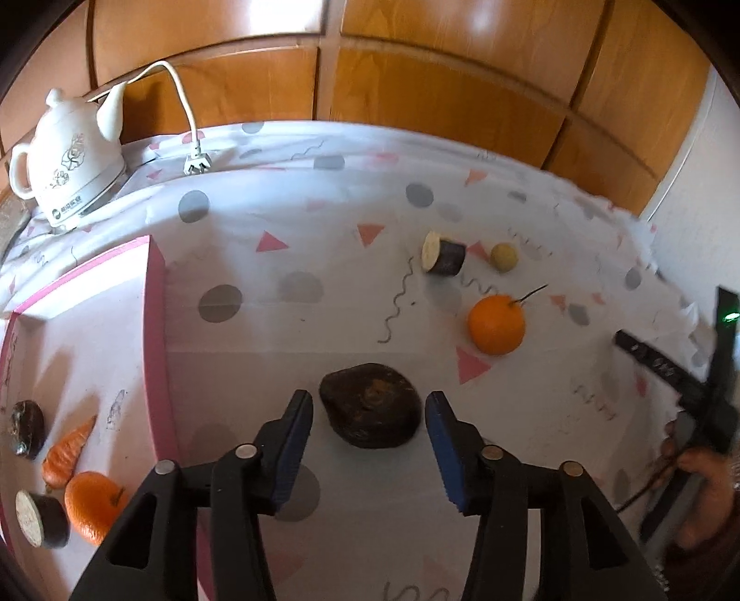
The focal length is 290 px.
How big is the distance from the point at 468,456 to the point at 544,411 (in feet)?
0.415

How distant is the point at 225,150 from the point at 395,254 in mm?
282

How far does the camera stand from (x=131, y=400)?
11.5 cm

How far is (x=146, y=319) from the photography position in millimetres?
117

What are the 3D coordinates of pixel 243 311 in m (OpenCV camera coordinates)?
(-0.076, -0.006, 0.163)

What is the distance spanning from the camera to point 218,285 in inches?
6.71

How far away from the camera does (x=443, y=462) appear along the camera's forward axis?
81 mm

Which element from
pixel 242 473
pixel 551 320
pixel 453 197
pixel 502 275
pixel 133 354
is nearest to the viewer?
pixel 242 473

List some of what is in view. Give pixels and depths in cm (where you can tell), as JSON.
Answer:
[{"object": "pink tray", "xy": [155, 324], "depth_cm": 12.9}, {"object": "small yellow-brown fruit", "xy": [504, 258], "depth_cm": 22.1}, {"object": "white kettle", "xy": [70, 171]}, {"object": "carrot", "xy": [67, 456]}, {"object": "dark fruit", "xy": [27, 428]}]

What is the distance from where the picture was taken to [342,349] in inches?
6.34

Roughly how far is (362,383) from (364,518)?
0.068 meters

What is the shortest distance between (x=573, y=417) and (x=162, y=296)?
0.971ft

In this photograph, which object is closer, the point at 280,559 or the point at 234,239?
the point at 280,559

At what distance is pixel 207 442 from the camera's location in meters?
0.116

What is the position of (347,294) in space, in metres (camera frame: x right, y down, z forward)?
(-0.013, -0.017, 0.186)

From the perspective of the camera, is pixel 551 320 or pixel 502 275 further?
pixel 502 275

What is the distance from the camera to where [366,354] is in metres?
0.162

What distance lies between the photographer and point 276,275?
18.4cm
